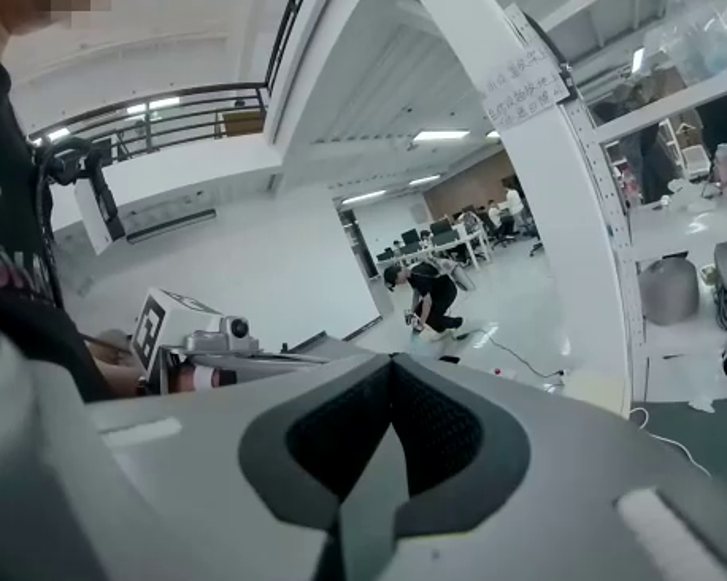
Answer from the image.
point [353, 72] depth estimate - 143.5 cm
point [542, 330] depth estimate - 199.7 cm
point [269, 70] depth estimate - 215.7 cm
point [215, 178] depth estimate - 220.4 cm
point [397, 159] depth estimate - 402.3 cm
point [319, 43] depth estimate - 109.0 cm
